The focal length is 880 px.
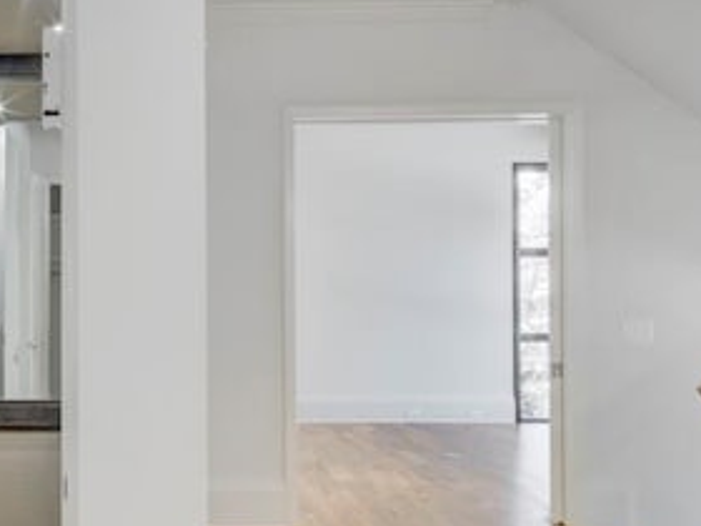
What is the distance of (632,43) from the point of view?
447 cm

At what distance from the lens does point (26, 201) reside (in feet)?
10.2

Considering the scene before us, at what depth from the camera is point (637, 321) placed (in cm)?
472

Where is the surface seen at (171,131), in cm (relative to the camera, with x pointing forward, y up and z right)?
(190, 28, -38)

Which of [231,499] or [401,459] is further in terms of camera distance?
[401,459]

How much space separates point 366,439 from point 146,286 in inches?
228

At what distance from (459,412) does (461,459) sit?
187 centimetres

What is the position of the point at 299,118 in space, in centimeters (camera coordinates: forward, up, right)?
(476, 77, -27)

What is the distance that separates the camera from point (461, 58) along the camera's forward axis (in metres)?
4.74

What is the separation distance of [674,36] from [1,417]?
342 centimetres

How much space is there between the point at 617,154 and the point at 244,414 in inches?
96.3

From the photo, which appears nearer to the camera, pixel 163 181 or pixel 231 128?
pixel 163 181

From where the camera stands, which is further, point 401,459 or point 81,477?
point 401,459

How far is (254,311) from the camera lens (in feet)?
15.5

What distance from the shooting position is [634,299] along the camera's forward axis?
186 inches

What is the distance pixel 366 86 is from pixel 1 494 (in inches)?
107

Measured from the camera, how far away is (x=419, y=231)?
8.62 metres

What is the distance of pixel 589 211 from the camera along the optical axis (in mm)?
4719

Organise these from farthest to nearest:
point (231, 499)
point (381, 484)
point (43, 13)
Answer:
point (381, 484), point (231, 499), point (43, 13)

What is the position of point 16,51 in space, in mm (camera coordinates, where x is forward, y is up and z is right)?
(3176, 751, -1186)

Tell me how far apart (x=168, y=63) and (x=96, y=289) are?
0.50 m

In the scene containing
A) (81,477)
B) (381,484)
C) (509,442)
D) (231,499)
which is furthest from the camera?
(509,442)

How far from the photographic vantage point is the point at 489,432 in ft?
25.7
